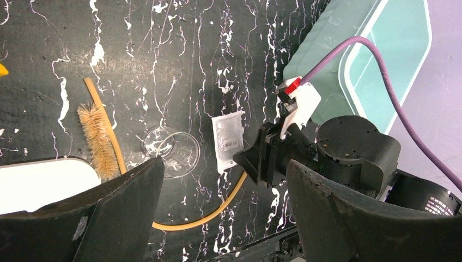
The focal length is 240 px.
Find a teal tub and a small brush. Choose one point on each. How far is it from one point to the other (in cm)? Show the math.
Teal tub: pixel (390, 21), depth ≈ 50.1 cm
Small brush: pixel (92, 114), depth ≈ 27.3 cm
Gap in the image plane ≈ 55.5 cm
Depth gap = 50.1 − 27.3 = 22.8 cm
Distance = √(gap in the image plane² + depth gap²) = √(55.5² + 22.8²) = 60.0 cm
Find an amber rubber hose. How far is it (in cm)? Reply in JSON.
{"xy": [167, 227], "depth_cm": 37.1}
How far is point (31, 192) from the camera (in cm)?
25.8
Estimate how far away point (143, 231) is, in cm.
11.5
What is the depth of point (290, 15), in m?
0.45
